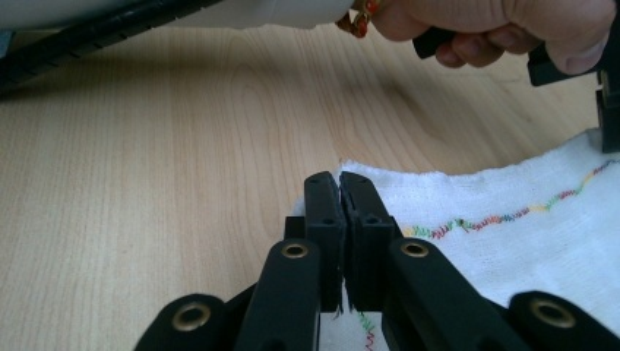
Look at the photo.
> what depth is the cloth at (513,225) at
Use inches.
~7.3 in
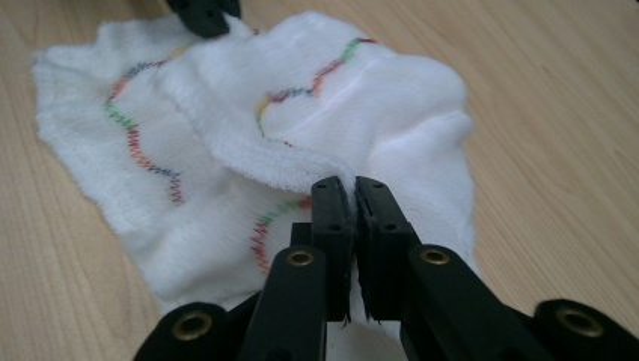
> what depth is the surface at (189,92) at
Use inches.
~5.4 in
